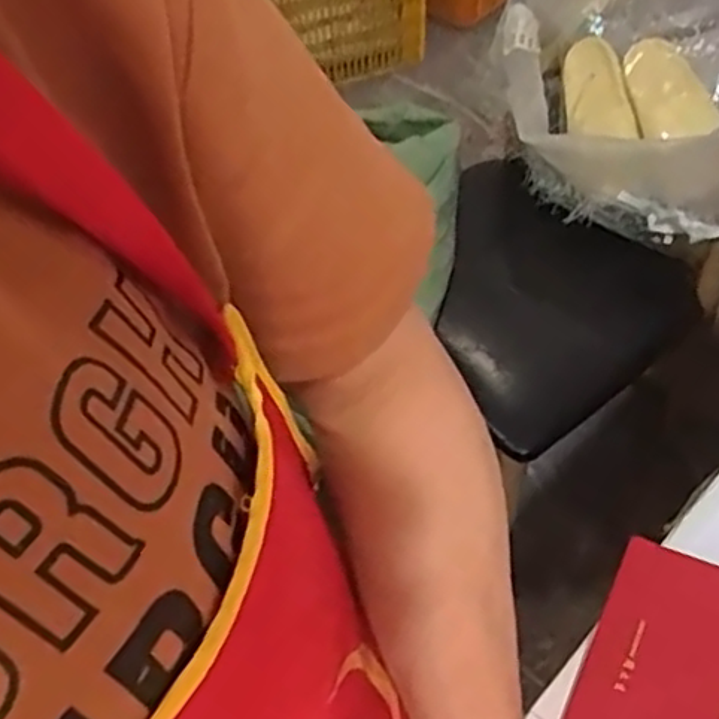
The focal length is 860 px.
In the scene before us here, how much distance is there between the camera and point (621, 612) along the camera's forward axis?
1.431 feet

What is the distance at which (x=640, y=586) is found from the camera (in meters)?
0.44

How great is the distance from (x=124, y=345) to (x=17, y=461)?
3.5cm

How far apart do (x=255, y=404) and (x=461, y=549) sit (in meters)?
0.13

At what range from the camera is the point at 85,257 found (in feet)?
0.61

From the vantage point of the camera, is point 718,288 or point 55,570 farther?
point 718,288

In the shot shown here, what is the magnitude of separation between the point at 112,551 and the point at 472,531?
0.587ft

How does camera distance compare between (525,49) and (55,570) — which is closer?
(55,570)

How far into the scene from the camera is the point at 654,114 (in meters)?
1.19

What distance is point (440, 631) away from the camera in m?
0.31

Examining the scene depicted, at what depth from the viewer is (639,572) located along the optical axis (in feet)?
1.48

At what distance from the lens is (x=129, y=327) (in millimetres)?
187

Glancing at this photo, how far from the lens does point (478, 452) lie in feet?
1.08

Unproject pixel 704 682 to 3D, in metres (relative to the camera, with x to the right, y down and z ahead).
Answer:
(0.175, 0.164, 0.408)

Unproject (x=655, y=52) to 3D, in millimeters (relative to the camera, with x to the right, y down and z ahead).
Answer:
(418, -431, 1183)

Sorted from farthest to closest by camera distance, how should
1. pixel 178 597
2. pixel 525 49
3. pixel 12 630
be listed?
pixel 525 49
pixel 178 597
pixel 12 630

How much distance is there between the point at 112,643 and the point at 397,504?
0.566 feet

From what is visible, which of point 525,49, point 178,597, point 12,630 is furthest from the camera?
point 525,49

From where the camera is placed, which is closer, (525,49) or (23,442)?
(23,442)

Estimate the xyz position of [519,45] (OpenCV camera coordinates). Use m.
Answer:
(0.226, -0.434, 1.194)

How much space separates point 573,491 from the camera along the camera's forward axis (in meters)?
1.81

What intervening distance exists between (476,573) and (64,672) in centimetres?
18.4

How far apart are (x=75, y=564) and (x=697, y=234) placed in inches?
42.74
